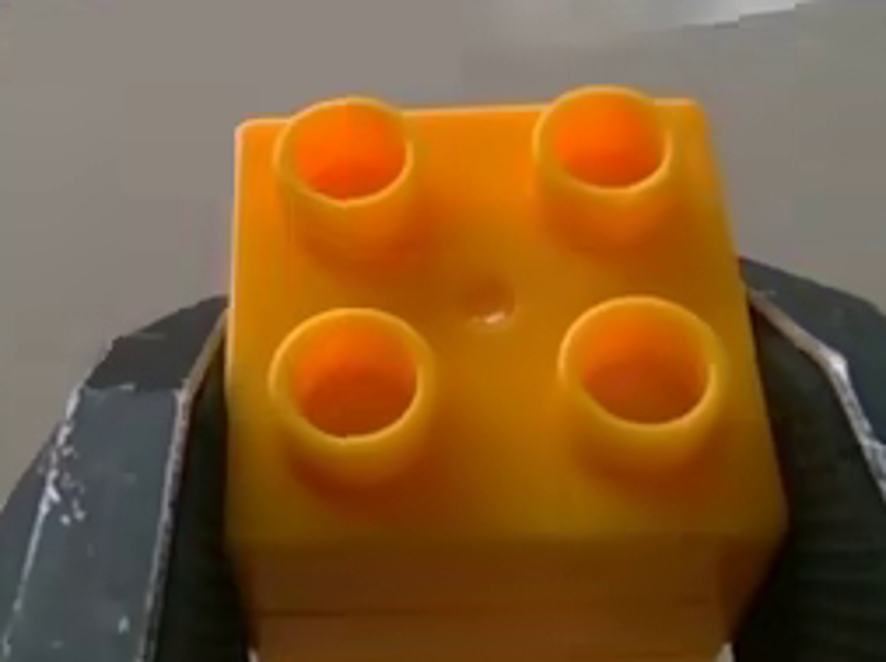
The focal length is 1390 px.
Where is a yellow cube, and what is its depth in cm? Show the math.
Pixel: (495, 411)
Endpoints: (232, 427), (764, 406)
Size in the image = sqrt((764 - 232)^2 + (427 - 406)^2) = 532 px
Physical size: about 3.1 cm
Depth = focal length * physical size / size in the image = 1390 * 3.1 / 532 = 8.1 cm
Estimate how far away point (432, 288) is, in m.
0.087
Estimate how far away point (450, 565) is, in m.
0.078
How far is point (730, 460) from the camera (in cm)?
7.8
